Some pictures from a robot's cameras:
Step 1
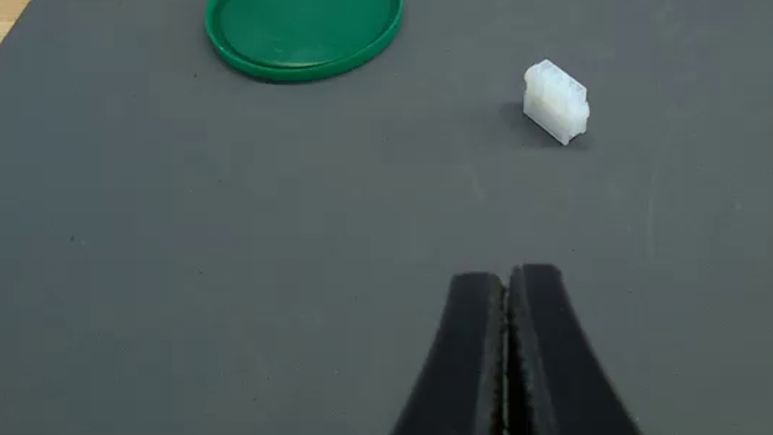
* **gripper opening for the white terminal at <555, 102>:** 1.3 inches
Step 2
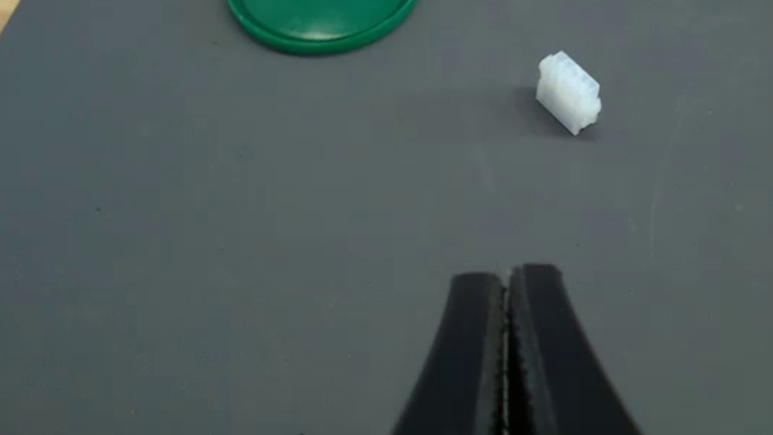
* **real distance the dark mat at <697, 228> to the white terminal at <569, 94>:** 2.8 inches
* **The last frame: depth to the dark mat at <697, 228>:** 13.0 inches
